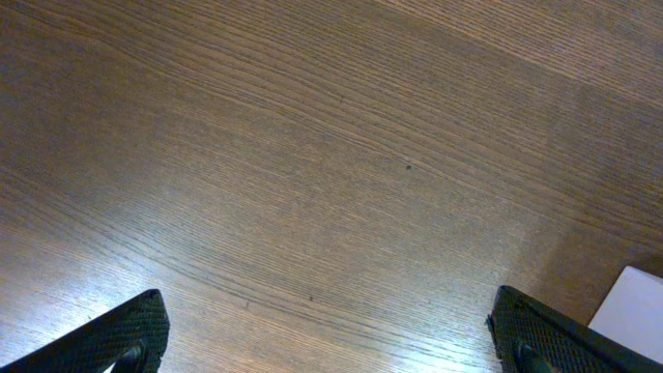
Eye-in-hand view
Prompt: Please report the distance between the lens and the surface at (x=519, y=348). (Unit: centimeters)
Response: 8.2 cm.

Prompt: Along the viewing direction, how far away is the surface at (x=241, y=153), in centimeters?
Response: 27.4 cm.

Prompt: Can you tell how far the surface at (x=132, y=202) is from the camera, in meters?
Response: 0.287 m.

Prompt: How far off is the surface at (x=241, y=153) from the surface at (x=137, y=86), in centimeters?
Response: 9.9 cm.

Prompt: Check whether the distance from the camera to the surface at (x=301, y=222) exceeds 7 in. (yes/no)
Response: Yes.

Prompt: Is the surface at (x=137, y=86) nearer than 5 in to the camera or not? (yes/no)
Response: No.

